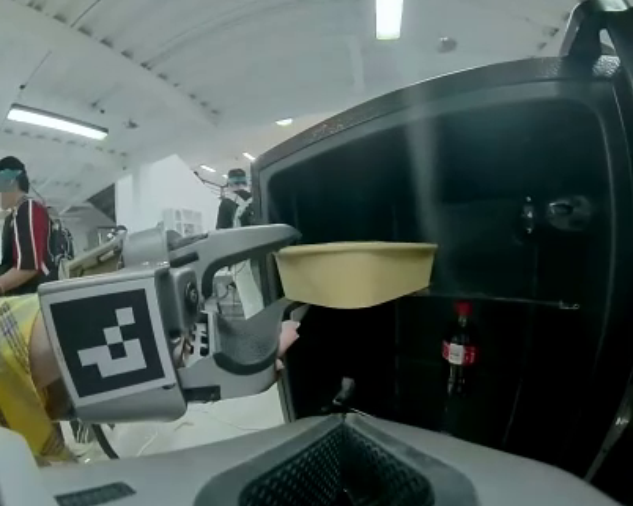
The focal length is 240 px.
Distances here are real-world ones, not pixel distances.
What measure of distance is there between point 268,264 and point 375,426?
24.4 cm

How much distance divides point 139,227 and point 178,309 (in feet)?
12.835

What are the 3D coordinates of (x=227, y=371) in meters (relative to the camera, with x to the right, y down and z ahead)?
(-0.050, 0.063, 0.118)

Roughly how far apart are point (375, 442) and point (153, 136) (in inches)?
145.17

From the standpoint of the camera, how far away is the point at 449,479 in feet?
0.139

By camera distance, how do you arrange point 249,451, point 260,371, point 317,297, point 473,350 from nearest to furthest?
point 249,451 < point 260,371 < point 317,297 < point 473,350

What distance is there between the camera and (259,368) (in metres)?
0.129

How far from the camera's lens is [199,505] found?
0.125ft

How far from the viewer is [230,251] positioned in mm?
174

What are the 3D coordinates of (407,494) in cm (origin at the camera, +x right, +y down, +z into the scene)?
(2.7, 7.6, 4.9)

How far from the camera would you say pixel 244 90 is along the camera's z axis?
228.5 cm

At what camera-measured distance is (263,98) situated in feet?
7.932

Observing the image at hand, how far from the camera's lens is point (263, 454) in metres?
0.061

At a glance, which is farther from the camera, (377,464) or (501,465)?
(377,464)

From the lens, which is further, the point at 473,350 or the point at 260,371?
the point at 473,350

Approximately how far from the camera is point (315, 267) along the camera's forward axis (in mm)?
168

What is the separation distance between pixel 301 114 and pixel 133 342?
9.979 feet

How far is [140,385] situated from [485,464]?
0.451ft

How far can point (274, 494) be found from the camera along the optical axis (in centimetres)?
5.4

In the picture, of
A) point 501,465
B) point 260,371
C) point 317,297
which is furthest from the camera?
point 317,297

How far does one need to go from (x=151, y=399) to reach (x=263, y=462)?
6.8 cm

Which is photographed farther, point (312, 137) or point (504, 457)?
point (312, 137)

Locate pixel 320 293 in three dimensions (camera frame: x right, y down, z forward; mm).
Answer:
(3, 29, 169)
